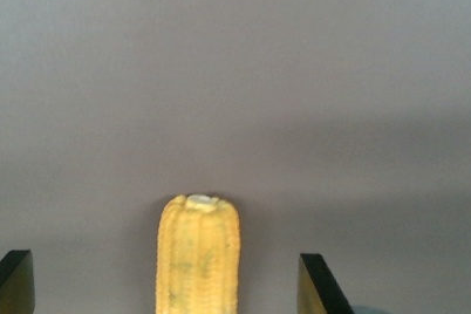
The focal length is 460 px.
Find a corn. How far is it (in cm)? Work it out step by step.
Position in the image: (199, 286)
Edges: (156, 286), (237, 289)
Apparent size = √((237 - 156)² + (289 - 286)²) = 81 px
Actual size ≈ 4.8 cm
Depth = focal length · actual size / apparent size = 460 · 4.8 / 81 = 27.3 cm
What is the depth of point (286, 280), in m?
0.304
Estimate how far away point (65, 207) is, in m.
0.304
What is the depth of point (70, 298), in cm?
31.0
